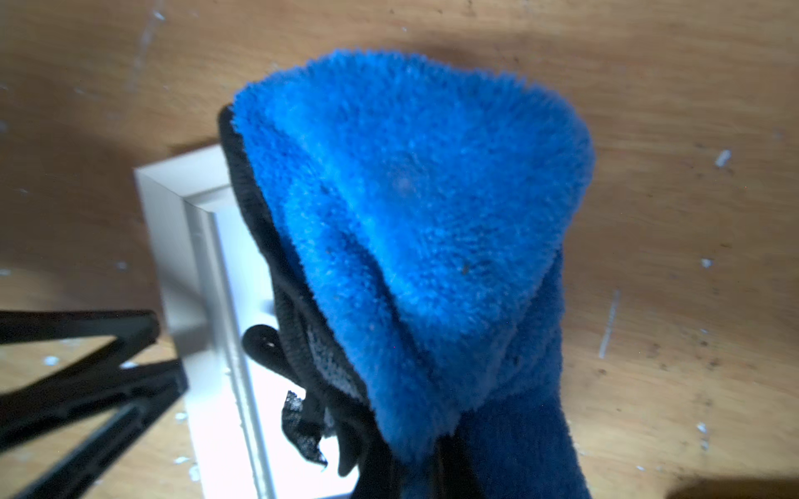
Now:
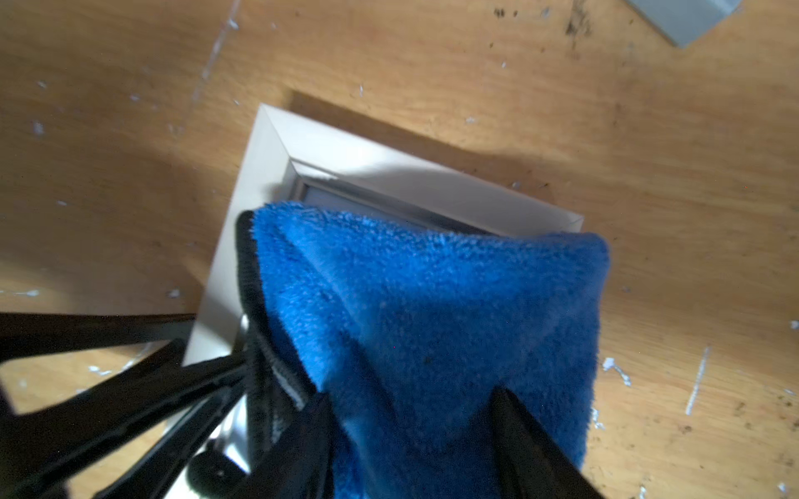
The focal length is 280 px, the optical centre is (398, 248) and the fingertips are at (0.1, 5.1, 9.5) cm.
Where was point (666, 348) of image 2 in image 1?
[576, 293]
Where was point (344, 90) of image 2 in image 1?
[259, 68]
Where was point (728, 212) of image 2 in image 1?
[631, 155]
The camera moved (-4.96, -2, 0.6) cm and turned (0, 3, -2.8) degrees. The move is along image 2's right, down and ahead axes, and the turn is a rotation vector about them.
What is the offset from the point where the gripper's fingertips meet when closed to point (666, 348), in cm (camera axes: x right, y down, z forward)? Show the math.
Same point in image 1: (576, 293)
Lens distortion: small
Corrected for the turn = (576, 293) rotated by (0, -3, 2.8) degrees = (554, 300)
Shift in x = 554 - 666 = -112 px
Pixels from centre = 554 - 398 = 156 px
Depth = (focal length · move right - pixels from centre · move ahead) / shift = (280 · (-4.96) - 156 · 0.6) / (-112) = (-1388.8 - 93.6) / (-112) = -1482.4 / (-112) = 13.2 cm
Right of the camera ≈ 12.7 cm
Down from the camera ≈ 4.4 cm
From the fingertips = (right, down, depth) - fingertips = (12.7, 4.4, 13.2) - (0.1, 5.1, 9.5) = (12.6, -0.7, 3.7) cm
Between the fingers? no
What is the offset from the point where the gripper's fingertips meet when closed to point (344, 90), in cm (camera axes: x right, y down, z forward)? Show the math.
Same point in image 1: (259, 68)
Lens distortion: small
Corrected for the turn = (259, 68) rotated by (0, -3, 2.8) degrees = (250, 56)
Shift in x = 250 - 344 = -94 px
Pixels from centre = 250 - 398 = -148 px
Depth = (focal length · move right - pixels from centre · move ahead) / shift = (280 · (-4.96) - (-148) · 0.6) / (-94) = (-1388.8 - (-88.8)) / (-94) = -1300 / (-94) = 13.8 cm
Right of the camera ≈ -2.7 cm
Down from the camera ≈ -7.3 cm
From the fingertips = (right, down, depth) - fingertips = (-2.7, -7.3, 13.8) - (0.1, 5.1, 9.5) = (-2.8, -12.4, 4.3) cm
Between the fingers? no
